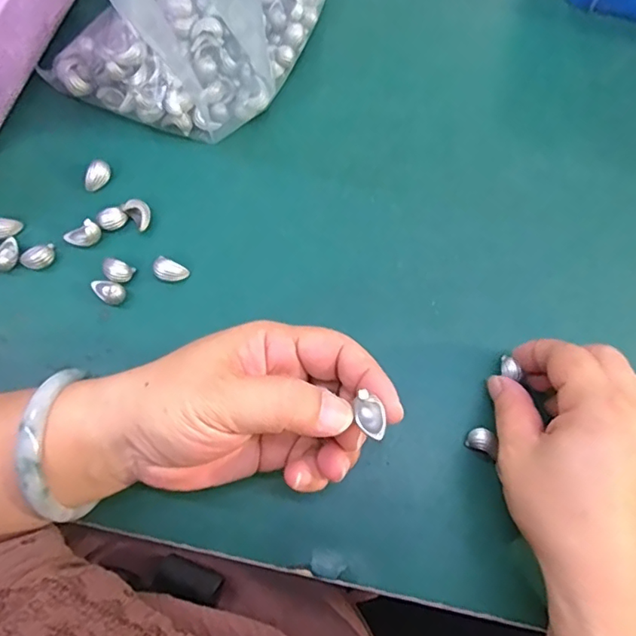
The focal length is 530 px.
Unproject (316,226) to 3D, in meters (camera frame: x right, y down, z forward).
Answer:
(-0.001, -0.057, 0.327)

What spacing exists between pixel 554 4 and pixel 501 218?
0.597 feet

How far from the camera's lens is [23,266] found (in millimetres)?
310

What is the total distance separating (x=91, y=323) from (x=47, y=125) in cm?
13.8

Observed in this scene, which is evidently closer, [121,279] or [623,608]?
[623,608]

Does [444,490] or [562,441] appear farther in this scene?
[444,490]

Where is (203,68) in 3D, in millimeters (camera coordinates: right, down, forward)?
(-70, -151, 321)

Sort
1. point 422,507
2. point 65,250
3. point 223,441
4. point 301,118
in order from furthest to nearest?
point 301,118, point 65,250, point 422,507, point 223,441

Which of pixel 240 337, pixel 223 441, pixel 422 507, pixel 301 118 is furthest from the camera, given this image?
pixel 301 118

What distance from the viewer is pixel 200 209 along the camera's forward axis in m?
0.33

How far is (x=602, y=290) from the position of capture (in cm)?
32.1

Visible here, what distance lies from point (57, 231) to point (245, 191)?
0.12m

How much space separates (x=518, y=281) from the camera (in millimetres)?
320

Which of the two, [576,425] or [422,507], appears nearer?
[576,425]

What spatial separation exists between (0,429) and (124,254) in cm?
12.6

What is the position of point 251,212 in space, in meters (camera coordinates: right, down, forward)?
(-0.041, -0.065, 0.327)

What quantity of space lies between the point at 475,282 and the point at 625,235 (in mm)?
100

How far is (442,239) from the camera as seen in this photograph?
1.073ft

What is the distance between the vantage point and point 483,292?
0.32 m

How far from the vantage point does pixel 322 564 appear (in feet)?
0.90

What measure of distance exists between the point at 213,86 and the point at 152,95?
0.04 m

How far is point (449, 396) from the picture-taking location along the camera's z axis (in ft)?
0.99

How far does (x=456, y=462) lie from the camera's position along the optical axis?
0.29 m
